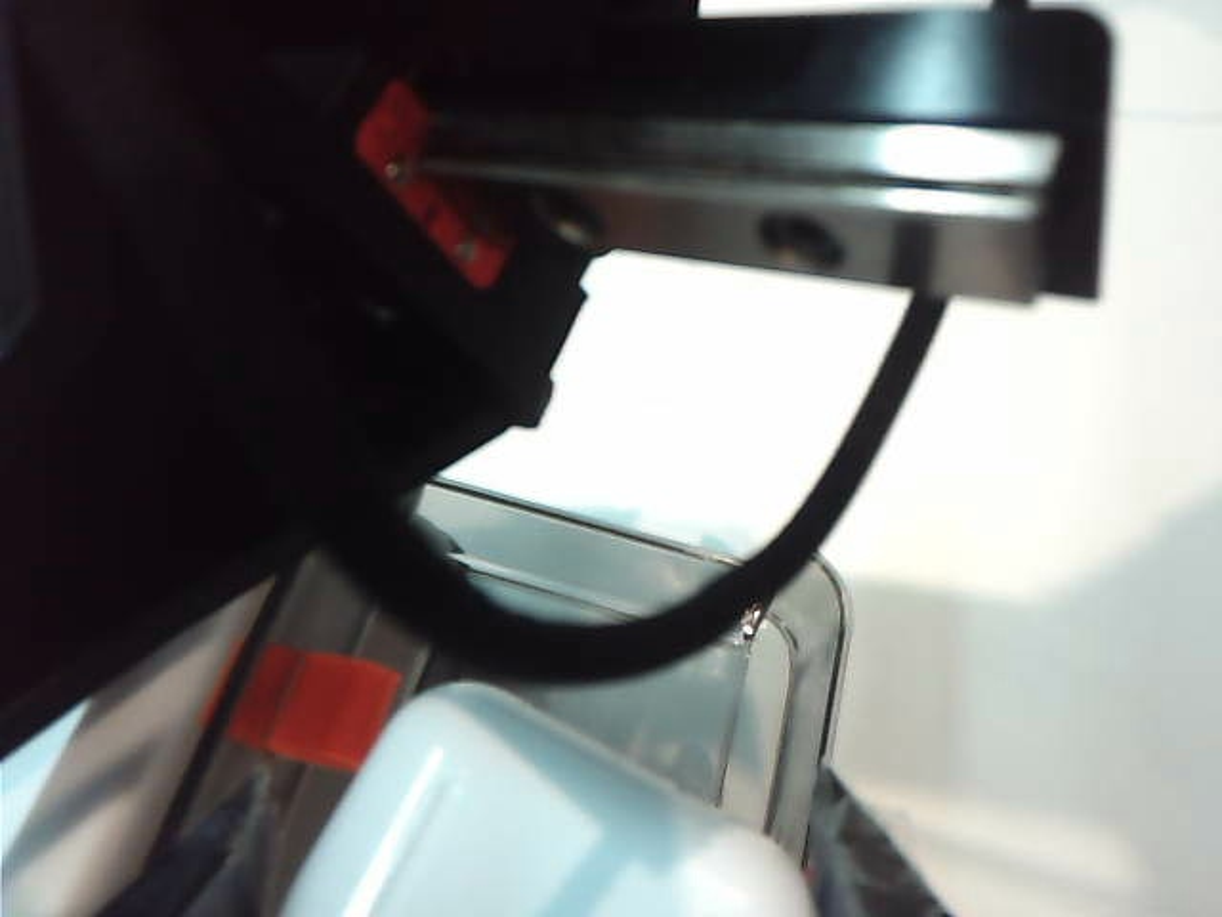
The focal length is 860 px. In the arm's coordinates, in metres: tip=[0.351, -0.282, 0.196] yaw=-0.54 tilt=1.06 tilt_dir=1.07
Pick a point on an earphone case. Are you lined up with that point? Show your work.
Earphone case: at (545, 831)
Spot straight below the gripper: (554, 825)
Gap right in the image ≈ -0.002 m
Gap up in the image ≈ -0.001 m
Image right, in the arm's axes = (cos(yaw), sin(yaw)) = (cos(-0.54), sin(-0.54)) = (0.858, -0.514)
Image up, in the arm's axes = (-sin(yaw), cos(yaw)) = (0.514, 0.858)
Move = gap right × image right + gap up × image up = -0.002 × (0.858, -0.514) + (-0.001) × (0.514, 0.858) = (-0.002, 0.000) m
New position = tip + move = (0.351, -0.282) + (-0.002, 0.000) = (0.349, -0.282) m
Length of the move = √((-0.002)² + 0.000²) = 0.002 m
Lined up (within 0.02 m)? 0.002 < 0.02, so yes
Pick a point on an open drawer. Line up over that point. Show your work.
Open drawer: at (772, 652)
Spot straight below the gripper: (554, 825)
Gap right in the image ≈ 0.044 m
Gap up in the image ≈ 0.074 m
Image right, in the arm's axes = (cos(yaw), sin(yaw)) = (cos(-0.54), sin(-0.54)) = (0.858, -0.514)
Image up, in the arm's axes = (-sin(yaw), cos(yaw)) = (0.514, 0.858)
Move = gap right × image right + gap up × image up = 0.044 × (0.858, -0.514) + 0.074 × (0.514, 0.858) = (0.076, 0.041) m
New position = tip + move = (0.351, -0.282) + (0.076, 0.041) = (0.427, -0.241) m
Length of the move = √(0.076² + 0.041²) = 0.086 m
Lined up before the move (within 0.02 m)? 0.086 ≥ 0.02, so no
